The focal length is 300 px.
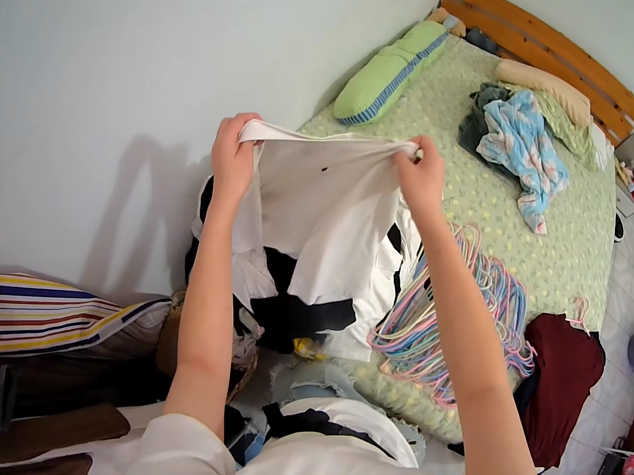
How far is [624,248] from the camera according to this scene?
1.47 m

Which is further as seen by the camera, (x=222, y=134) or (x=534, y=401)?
(x=534, y=401)

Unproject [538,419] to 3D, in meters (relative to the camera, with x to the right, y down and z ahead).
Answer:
(0.712, 0.590, 0.641)

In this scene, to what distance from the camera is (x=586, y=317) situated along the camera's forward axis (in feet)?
2.59

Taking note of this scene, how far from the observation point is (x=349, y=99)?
105.0 cm

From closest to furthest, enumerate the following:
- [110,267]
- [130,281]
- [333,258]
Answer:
1. [333,258]
2. [110,267]
3. [130,281]

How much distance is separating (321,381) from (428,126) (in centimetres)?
101.5

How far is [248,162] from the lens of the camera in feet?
1.20

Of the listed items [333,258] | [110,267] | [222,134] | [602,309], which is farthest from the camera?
[602,309]

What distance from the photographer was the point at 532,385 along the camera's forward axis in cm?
67.7

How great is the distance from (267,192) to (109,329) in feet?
1.45

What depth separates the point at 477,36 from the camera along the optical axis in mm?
1398

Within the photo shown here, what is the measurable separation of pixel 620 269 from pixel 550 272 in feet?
5.31

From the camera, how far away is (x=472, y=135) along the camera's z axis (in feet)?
3.42

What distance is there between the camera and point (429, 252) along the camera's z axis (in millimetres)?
336

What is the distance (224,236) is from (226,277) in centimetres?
5.1

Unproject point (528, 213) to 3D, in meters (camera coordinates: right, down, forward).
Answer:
(0.788, -0.105, 0.923)

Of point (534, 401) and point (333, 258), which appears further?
point (534, 401)

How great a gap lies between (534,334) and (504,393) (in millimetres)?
731

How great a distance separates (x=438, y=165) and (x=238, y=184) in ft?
0.80

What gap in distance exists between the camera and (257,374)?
49.90 inches

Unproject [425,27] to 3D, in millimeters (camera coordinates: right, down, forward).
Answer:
(571, -1209, 1316)

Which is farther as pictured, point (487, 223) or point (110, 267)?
point (487, 223)
